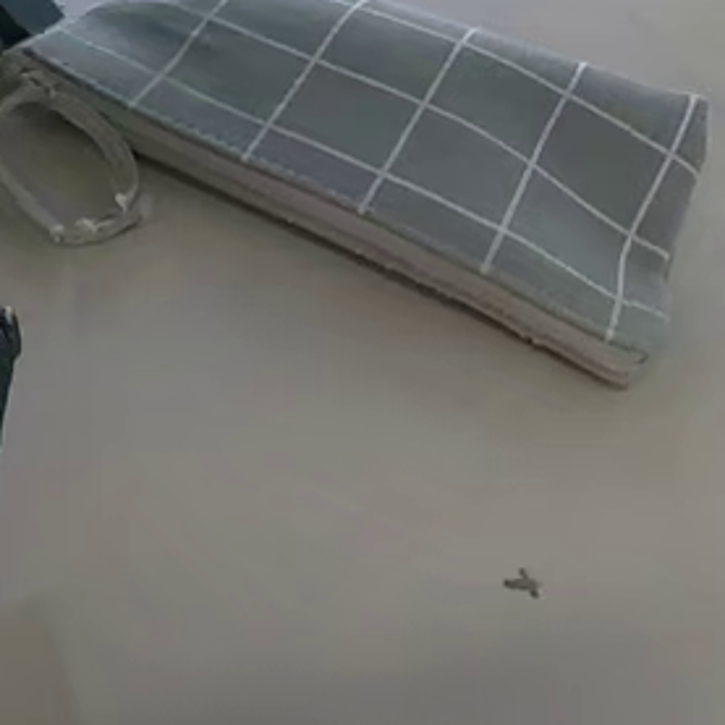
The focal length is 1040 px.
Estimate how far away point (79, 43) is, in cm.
35.5
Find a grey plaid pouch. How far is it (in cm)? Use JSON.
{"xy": [501, 171], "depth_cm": 33.9}
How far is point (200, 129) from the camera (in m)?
0.337
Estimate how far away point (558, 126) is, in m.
0.355
